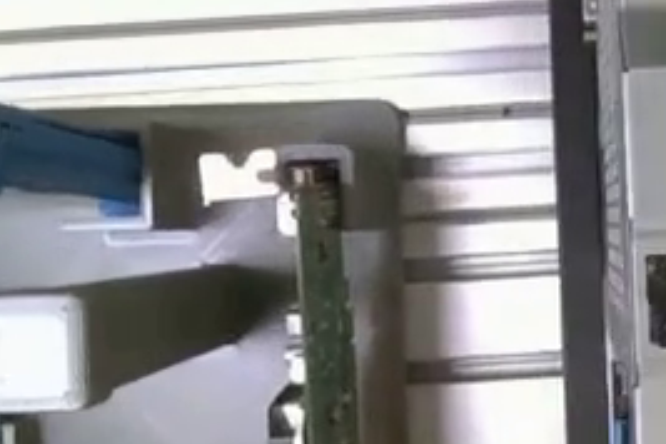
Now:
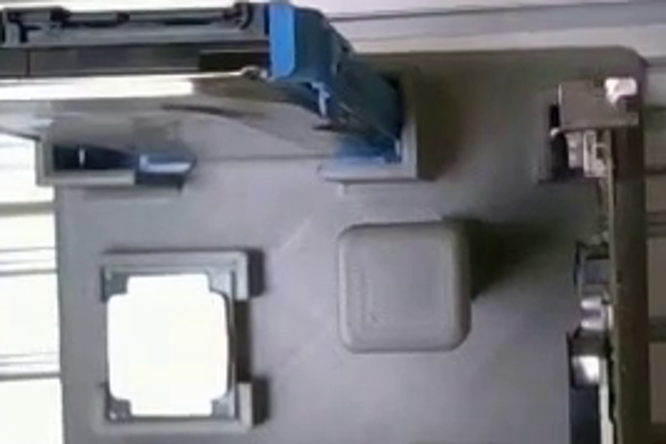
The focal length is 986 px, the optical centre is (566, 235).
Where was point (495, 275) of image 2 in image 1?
[253, 320]
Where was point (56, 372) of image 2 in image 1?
out of view
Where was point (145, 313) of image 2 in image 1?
out of view
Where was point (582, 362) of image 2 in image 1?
[285, 412]
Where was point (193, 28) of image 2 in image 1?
out of view
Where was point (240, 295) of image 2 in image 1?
hidden
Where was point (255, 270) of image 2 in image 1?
hidden
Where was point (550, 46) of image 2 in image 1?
[310, 98]
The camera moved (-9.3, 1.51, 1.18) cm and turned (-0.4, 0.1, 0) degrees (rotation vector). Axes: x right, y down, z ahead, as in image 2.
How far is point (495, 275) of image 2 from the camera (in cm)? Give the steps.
Match in image 1: (253, 320)
Lens distortion: small
Corrected for the turn = (253, 320) rotated by (0.4, -0.1, 0) degrees = (251, 313)
Disparity in x = 251 - 495 = -244 px
Pixels from centre = 251 - 566 = -315 px
Depth = (focal length * move right - pixels from centre * move ahead) / disparity = (986 * (-9.3) - (-315) * 1.18) / (-244) = (-9169.8 - (-371.7)) / (-244) = -8798.1 / (-244) = 36.1 cm
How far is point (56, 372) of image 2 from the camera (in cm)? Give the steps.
Match in image 1: out of view, so can't triangulate
Depth ~ 36.9 cm
